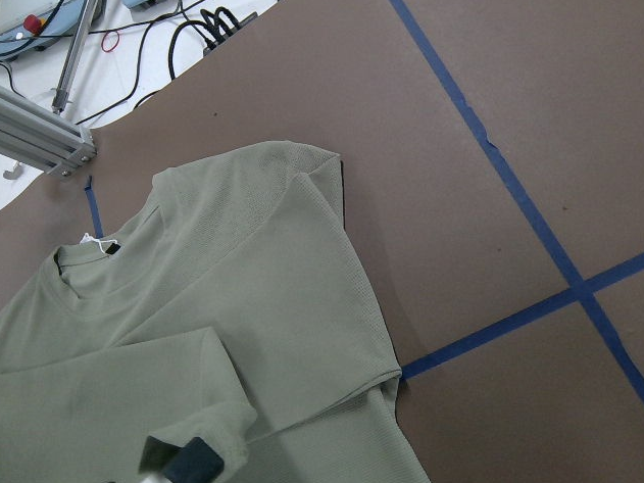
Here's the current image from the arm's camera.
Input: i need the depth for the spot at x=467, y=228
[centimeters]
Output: 37.4 centimeters.
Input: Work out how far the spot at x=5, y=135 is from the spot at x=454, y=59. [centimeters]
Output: 45.5 centimeters.
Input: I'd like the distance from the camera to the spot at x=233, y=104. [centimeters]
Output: 50.5 centimeters.
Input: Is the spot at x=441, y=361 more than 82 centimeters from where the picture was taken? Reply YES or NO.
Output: NO.
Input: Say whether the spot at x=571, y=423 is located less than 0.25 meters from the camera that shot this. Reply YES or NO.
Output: NO.
